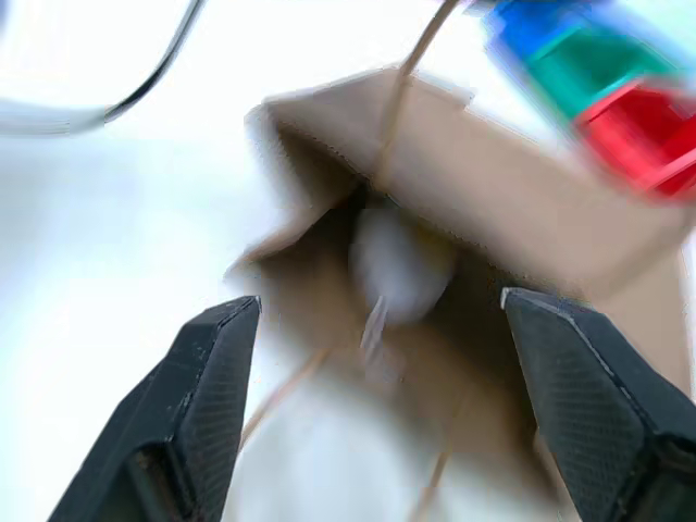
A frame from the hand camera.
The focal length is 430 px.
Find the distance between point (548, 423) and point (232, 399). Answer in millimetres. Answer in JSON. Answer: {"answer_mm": 60}
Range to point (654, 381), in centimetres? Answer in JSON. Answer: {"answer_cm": 6.3}
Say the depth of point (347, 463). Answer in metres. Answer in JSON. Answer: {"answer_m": 0.192}
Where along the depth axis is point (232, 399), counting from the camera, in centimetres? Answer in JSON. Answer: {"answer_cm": 7.9}
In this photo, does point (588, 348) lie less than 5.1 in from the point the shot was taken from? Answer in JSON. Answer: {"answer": true}
